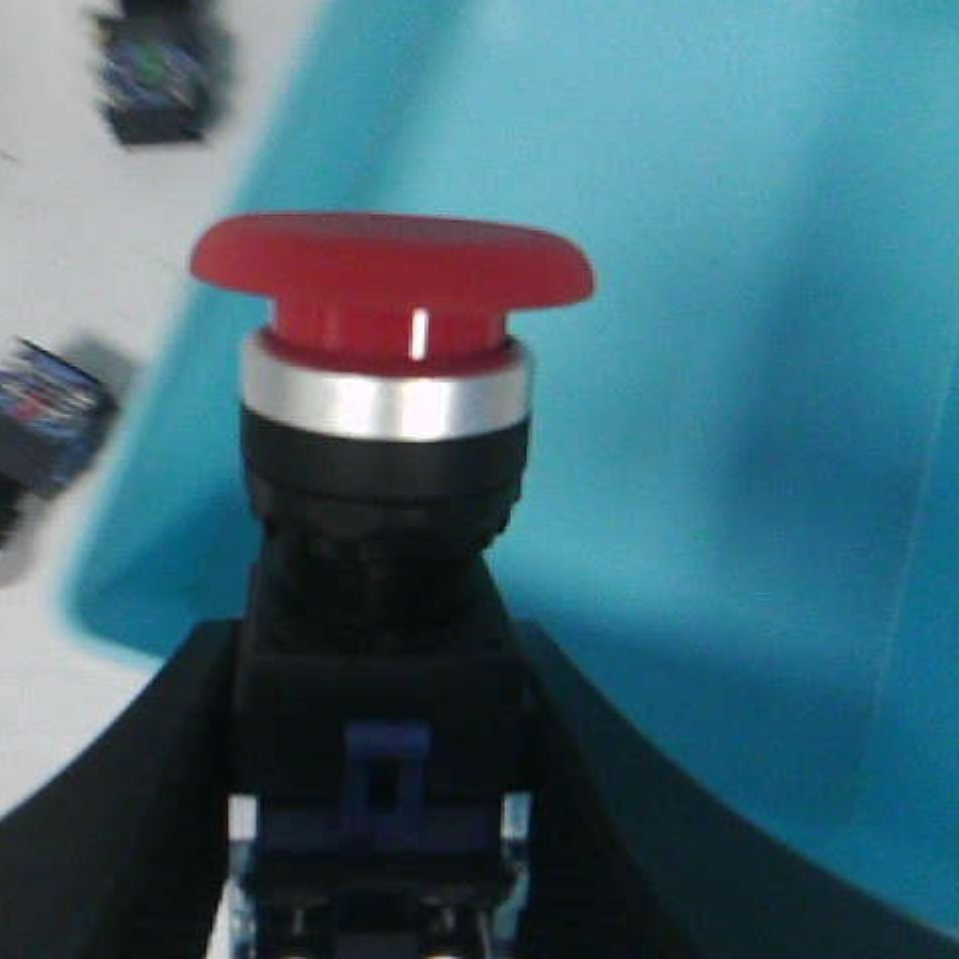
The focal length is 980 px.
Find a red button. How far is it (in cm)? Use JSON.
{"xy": [381, 293], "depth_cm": 8.7}
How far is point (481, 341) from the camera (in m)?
0.094
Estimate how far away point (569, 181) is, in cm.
35.6
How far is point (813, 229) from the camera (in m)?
0.350
